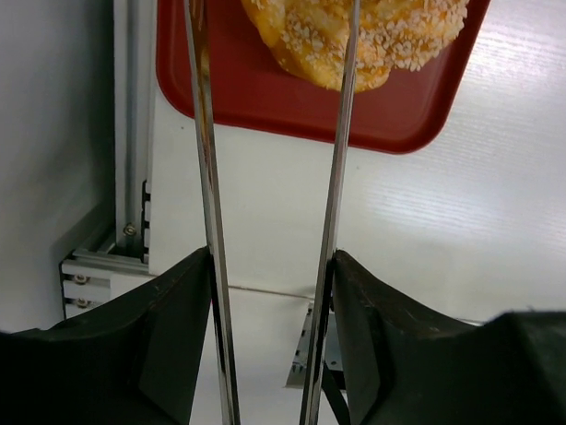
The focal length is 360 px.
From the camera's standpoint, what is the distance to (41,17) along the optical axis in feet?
0.87

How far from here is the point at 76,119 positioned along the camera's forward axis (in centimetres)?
33.5

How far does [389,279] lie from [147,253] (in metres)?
0.24

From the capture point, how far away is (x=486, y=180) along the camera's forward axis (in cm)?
31.1

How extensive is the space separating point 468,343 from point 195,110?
0.797 ft

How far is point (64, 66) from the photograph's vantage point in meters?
0.30

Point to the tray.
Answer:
[266,101]

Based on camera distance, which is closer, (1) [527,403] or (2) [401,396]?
(1) [527,403]

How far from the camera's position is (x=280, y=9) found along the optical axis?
184mm

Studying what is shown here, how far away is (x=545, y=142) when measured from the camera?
0.30m

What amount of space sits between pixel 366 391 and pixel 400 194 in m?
0.25

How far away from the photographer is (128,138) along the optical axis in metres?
0.34

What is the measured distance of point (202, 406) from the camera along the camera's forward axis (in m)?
0.43

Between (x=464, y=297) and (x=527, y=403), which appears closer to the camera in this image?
(x=527, y=403)

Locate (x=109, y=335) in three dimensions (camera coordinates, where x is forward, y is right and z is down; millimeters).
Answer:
(66, -32, 22)

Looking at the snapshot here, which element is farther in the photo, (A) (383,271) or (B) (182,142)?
(A) (383,271)

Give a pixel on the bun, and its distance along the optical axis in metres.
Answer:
[395, 37], 0.188 metres

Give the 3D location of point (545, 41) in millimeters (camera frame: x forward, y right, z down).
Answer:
(262, 195, -127)

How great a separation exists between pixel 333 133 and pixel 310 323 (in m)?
0.20
